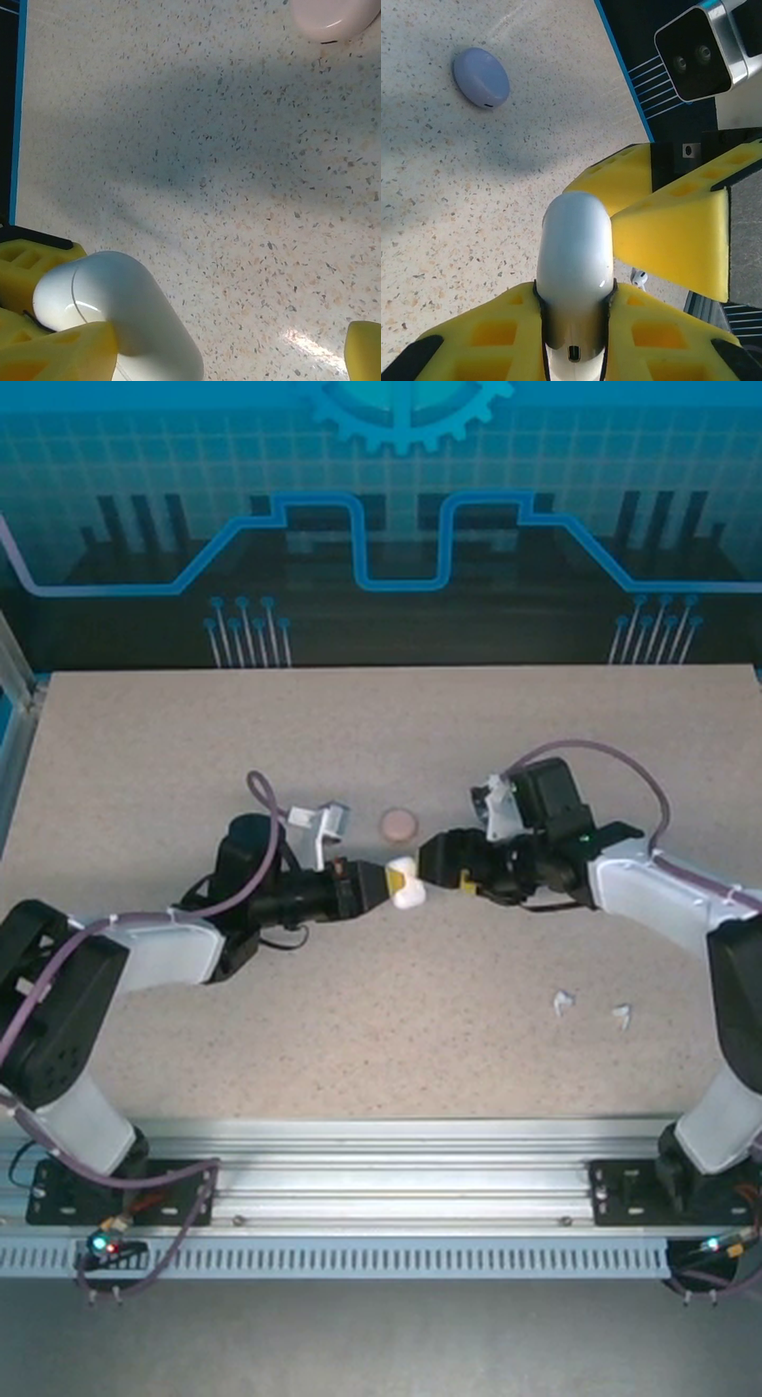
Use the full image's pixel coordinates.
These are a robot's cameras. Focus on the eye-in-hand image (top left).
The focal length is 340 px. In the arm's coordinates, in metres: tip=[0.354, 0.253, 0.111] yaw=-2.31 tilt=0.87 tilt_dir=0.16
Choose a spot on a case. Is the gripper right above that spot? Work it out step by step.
Case: pixel (123, 334)
Where the gripper would land: (368, 286)
Offset right in the image ≈ -0.022 m
Offset up in the image ≈ 0.002 m
Image right, in the arm's axes = (cos(yaw), sin(yaw)) = (cos(-2.31), sin(-2.31)) = (-0.674, -0.739)
Image up, in the arm's axes = (-sin(yaw), cos(yaw)) = (0.739, -0.674)
Move = offset right × image right + offset up × image up = -0.022 × (-0.674, -0.739) + 0.002 × (0.739, -0.674) = (0.016, 0.015) m
New position = tip + move = (0.354, 0.253) + (0.016, 0.015) = (0.370, 0.268) m
Length of the move = √(0.016² + 0.015²) = 0.022 m
Lined up (within 0.02 m)? 0.022 ≥ 0.02, so no
